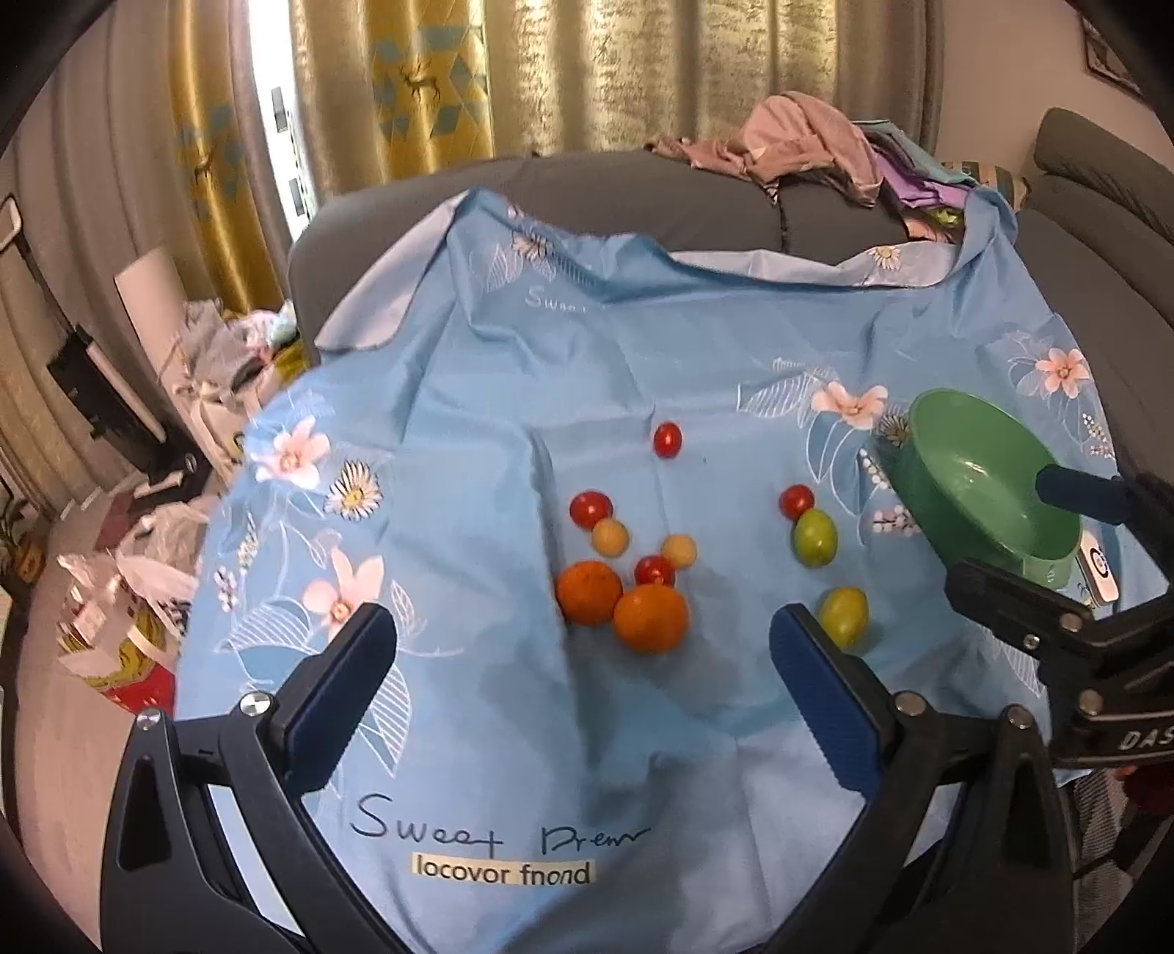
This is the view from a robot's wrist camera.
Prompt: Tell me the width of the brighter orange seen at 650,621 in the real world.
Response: Probably around 5 cm.

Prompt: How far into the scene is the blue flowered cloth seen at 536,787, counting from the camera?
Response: 21 cm, roughly.

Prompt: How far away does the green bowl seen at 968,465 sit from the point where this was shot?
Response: 34 cm.

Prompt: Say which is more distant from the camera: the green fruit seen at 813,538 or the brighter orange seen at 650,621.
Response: My answer is the green fruit.

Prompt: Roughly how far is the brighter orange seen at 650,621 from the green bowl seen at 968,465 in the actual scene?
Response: Roughly 38 cm in a straight line.

